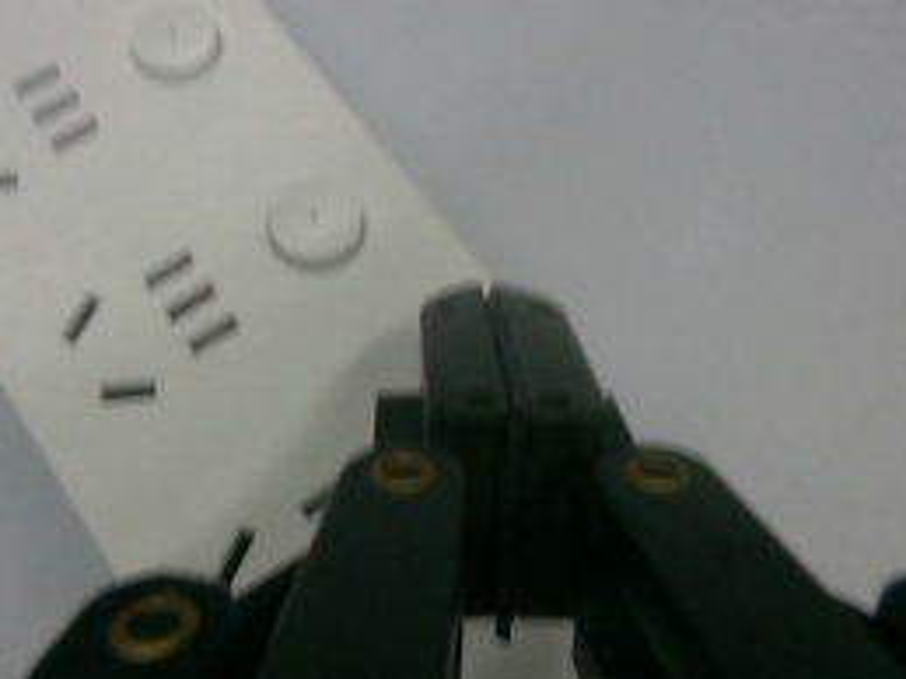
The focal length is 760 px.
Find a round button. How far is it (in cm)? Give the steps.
Location: (173, 36)
Edges: (131, 42), (218, 42)
Span in the image = 218 − 131 = 87 px
Physical span ≈ 1.4 cm
Distance from the camera = focal length × physical span / span in the image = 760 × 1.4 / 87 = 12.2 cm
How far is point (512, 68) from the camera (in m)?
0.17
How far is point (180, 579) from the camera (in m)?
0.07
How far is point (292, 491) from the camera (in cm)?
10.1
